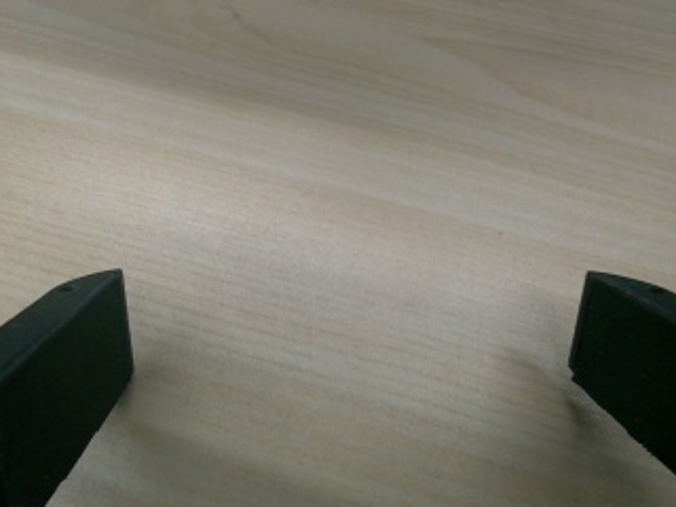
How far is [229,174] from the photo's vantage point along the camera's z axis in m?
0.191

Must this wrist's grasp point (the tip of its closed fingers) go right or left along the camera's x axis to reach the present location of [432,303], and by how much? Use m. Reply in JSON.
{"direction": "right", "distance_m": 0.032}

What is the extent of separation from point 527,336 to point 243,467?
105 millimetres

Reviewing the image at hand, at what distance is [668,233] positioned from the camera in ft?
0.643

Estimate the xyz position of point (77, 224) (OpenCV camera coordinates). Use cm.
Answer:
(-10.2, -1.1, 17.2)

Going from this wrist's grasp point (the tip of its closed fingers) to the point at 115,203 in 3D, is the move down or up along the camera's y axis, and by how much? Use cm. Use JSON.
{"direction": "up", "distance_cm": 2.6}

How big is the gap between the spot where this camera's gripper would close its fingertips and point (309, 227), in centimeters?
7.2

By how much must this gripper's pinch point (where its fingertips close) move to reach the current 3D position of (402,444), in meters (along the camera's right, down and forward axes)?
(0.018, 0.052, 0.030)

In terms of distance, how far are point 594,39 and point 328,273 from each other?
21.4 cm

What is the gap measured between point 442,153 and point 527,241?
0.176 feet

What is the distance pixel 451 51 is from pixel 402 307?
0.506ft

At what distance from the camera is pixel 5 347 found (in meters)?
0.069

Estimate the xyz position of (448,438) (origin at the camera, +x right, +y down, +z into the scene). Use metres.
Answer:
(0.034, 0.058, 0.145)

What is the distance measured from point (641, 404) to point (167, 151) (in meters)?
0.184

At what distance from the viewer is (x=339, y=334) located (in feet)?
0.523

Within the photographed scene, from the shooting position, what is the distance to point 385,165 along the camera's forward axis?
0.202m

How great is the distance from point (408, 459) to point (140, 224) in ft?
0.419

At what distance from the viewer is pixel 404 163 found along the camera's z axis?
0.667 feet

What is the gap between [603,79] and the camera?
0.246 m

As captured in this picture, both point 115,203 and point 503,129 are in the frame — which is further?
point 503,129

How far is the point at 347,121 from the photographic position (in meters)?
0.214

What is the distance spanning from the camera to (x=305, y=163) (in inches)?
7.81

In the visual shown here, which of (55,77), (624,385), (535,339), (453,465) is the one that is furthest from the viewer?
(55,77)

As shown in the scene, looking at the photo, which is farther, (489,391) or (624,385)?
(489,391)

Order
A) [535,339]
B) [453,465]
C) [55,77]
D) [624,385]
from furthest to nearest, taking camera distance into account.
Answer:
[55,77]
[535,339]
[453,465]
[624,385]

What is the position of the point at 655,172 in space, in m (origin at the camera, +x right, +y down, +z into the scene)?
(0.142, -0.036, 0.214)

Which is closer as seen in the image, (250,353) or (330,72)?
(250,353)
